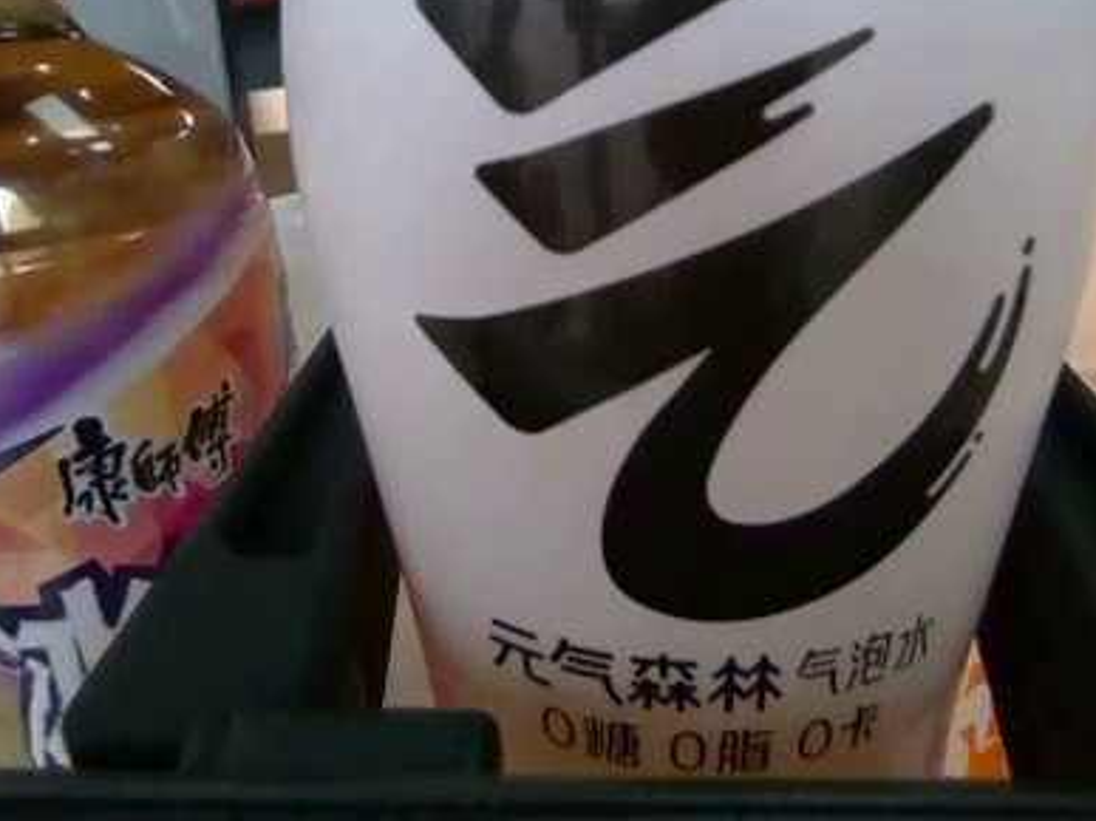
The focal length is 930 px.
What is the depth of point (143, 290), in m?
0.11
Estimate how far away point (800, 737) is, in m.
0.08
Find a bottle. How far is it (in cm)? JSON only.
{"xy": [709, 227], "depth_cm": 6.0}
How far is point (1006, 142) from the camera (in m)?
0.06
